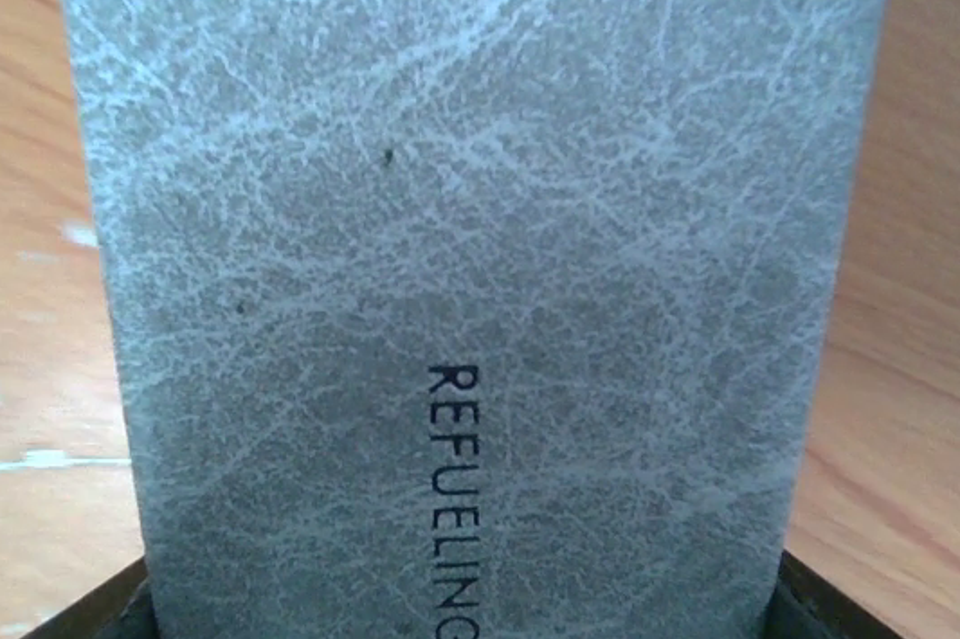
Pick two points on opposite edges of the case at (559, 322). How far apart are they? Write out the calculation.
Physical size ≈ 6.2 cm
Endpoints: (112, 322), (824, 322)
Apparent size = 824 − 112 = 712 px
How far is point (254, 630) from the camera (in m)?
0.07
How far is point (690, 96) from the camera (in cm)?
5.6
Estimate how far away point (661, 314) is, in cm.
6.1
